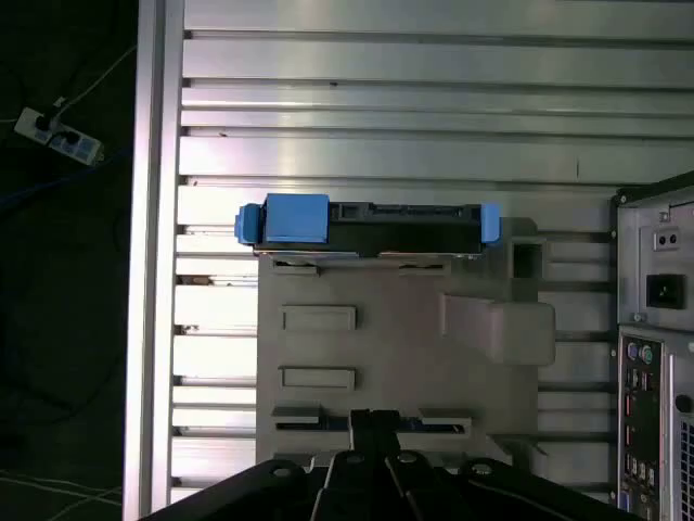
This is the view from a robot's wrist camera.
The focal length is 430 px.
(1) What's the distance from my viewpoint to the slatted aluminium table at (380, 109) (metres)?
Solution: 0.347 metres
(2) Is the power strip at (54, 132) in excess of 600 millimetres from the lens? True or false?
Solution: true
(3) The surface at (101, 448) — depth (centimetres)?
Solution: 114.7 centimetres
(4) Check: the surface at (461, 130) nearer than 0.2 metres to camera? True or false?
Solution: false
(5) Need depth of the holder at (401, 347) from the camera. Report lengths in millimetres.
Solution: 331 millimetres
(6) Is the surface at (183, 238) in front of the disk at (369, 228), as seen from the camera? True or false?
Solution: false
